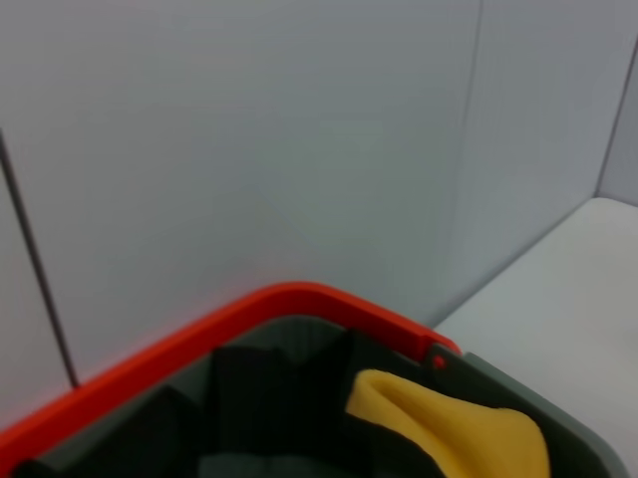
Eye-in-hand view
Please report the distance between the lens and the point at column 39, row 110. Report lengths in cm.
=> I'd say 27.1 cm.
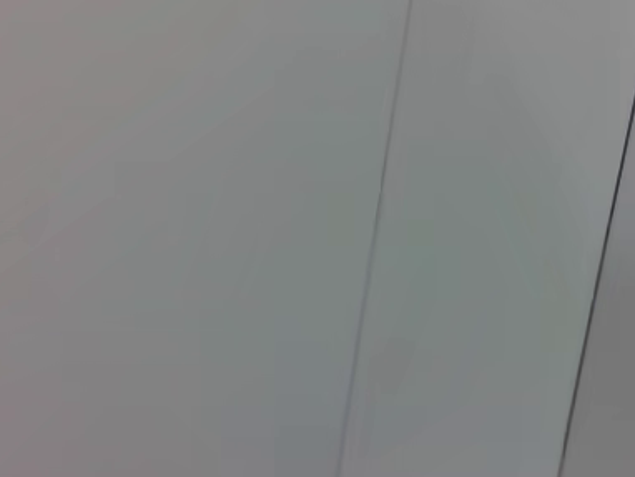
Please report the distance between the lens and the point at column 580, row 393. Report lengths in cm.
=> I'd say 84.9 cm.
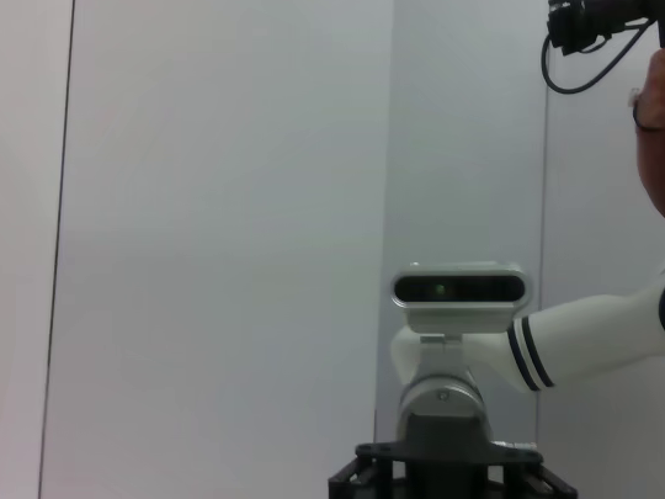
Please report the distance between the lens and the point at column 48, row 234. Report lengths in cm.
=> I'd say 83.7 cm.
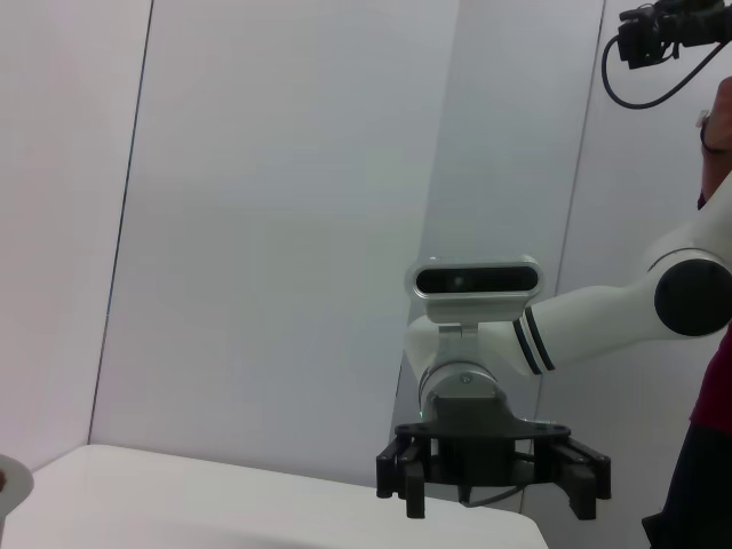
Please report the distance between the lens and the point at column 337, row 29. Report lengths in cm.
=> I'd say 85.5 cm.
